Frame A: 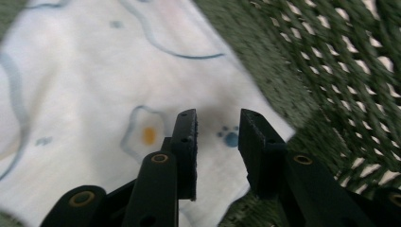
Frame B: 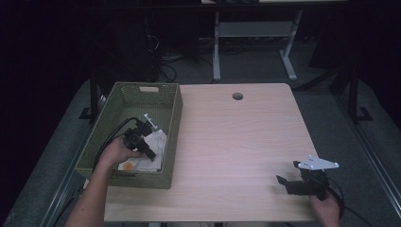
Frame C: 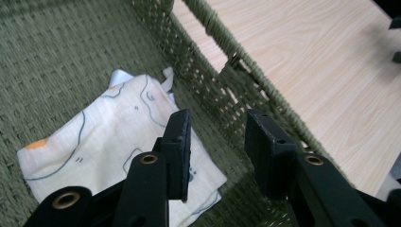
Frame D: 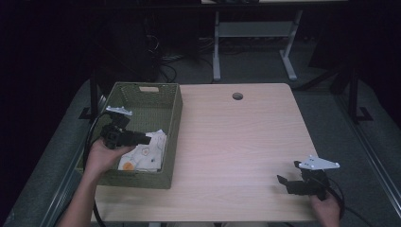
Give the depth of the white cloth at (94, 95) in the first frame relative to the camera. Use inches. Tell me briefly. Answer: 4.2 in.
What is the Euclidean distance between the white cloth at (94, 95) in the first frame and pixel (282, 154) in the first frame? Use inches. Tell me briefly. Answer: Roughly 3.7 in in a straight line.
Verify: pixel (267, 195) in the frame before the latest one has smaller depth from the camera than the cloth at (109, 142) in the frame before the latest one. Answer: Yes
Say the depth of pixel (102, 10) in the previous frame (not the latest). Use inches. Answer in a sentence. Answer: It's about 10.3 in away.
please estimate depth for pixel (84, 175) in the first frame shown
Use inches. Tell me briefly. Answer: Looks like 4.5 in.
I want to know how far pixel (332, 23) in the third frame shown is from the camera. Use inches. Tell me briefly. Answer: Somewhere near 15.7 in.
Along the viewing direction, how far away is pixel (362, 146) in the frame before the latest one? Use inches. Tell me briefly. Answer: Roughly 12.1 in from the viewpoint.
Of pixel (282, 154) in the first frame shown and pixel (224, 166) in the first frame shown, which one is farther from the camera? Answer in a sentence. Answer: Pixel (224, 166) in the first frame shown, it's more distant.
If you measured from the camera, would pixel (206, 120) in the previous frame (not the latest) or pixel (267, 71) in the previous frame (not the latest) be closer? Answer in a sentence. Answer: Pixel (206, 120) in the previous frame (not the latest) is nearer the lens.
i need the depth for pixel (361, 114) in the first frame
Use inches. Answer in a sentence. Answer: I'd estimate 5.0 in.
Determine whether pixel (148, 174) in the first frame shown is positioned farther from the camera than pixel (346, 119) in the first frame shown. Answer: No
